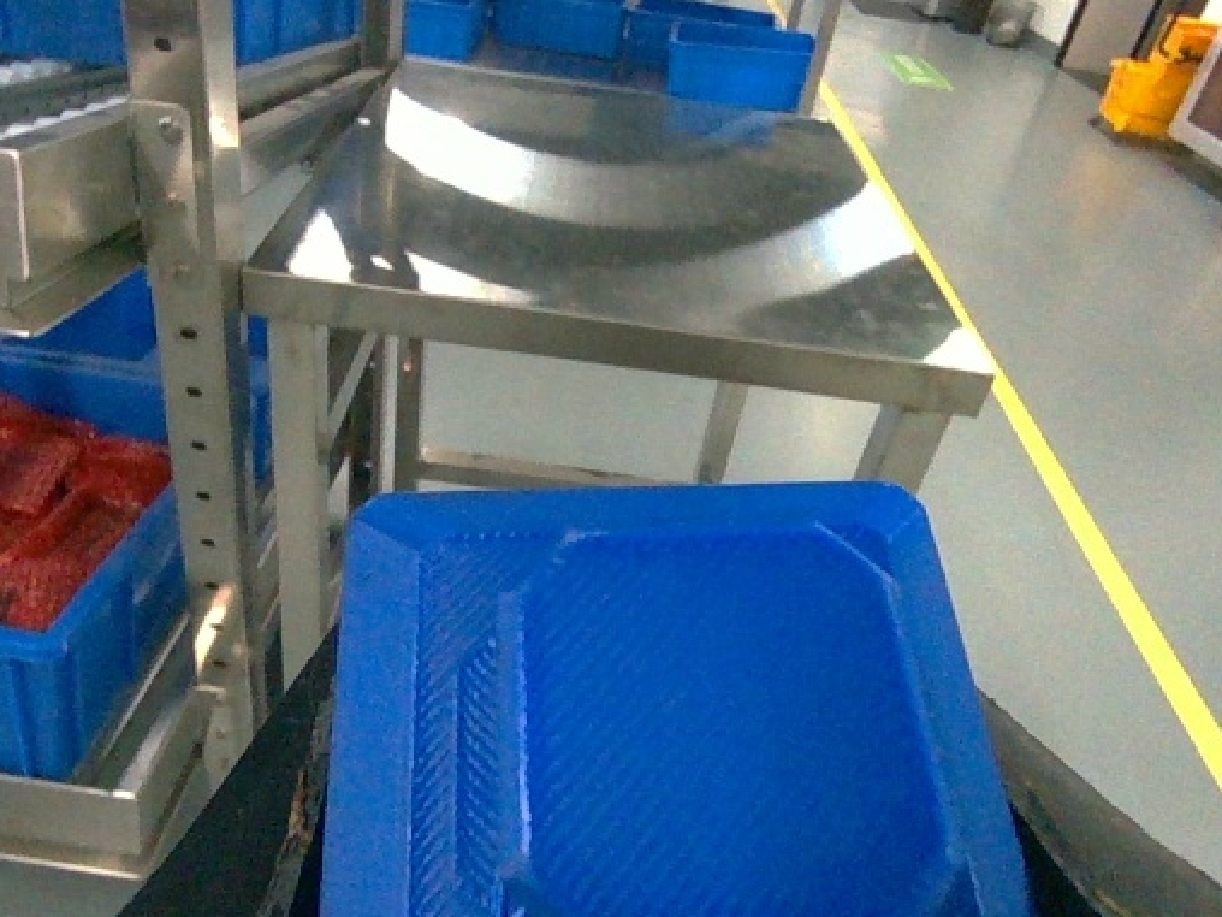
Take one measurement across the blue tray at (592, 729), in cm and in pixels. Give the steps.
Actual span ≈ 4.5 cm
Opposite edges: (333, 729), (985, 729)
Apparent span = 985 − 333 = 652 px
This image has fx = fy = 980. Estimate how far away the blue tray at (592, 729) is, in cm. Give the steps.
Distance from the camera = focal length × actual span / apparent span = 980 × 4.5 / 652 = 6.8 cm
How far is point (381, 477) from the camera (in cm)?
155.9
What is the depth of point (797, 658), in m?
0.066
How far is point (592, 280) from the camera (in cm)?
74.9
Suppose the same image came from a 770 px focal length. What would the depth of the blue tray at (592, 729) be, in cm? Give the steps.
Distance from the camera = focal length × actual span / apparent span = 770 × 4.5 / 652 = 5.3 cm
